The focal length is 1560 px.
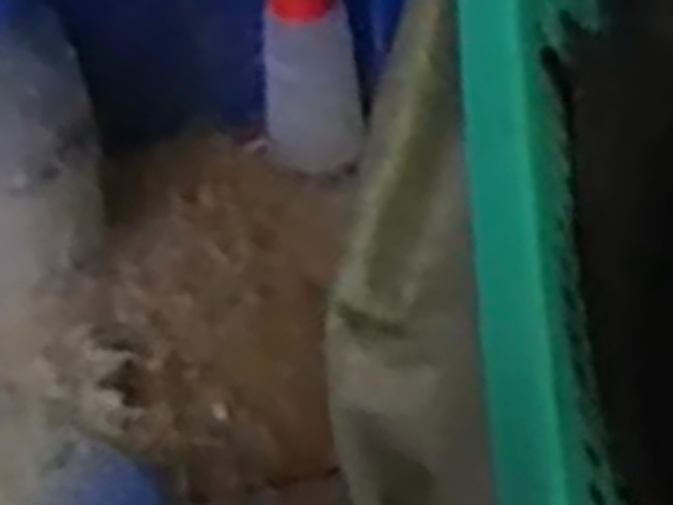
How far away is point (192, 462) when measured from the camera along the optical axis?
0.723 meters

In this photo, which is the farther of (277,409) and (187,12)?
(187,12)

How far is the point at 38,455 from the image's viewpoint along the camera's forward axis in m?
0.722

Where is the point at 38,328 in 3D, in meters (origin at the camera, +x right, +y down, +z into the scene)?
(-0.151, 0.039, 0.784)

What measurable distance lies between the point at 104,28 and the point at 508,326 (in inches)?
18.05

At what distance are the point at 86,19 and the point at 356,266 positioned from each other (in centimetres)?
27.0

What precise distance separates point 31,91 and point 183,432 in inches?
7.10

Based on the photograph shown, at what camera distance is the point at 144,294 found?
2.641 feet

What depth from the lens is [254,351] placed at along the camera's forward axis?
782 millimetres

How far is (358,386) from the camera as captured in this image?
65.5 centimetres

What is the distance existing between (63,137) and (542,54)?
11.41 inches

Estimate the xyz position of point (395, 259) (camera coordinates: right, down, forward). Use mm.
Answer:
(25, 3, 669)

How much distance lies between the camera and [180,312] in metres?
0.799

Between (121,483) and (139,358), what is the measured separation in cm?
7.3

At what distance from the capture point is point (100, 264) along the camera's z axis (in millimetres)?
817

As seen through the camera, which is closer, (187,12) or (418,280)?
(418,280)

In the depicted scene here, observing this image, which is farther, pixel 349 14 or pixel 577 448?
pixel 349 14

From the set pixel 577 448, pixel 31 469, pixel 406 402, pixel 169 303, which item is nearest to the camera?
pixel 577 448

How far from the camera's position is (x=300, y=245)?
0.819 metres

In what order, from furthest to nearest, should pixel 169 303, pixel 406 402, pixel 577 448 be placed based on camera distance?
pixel 169 303
pixel 406 402
pixel 577 448

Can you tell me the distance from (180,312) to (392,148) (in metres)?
0.181

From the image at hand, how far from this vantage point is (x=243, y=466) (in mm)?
725

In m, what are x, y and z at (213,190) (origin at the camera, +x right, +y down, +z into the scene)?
(-0.067, -0.034, 0.848)
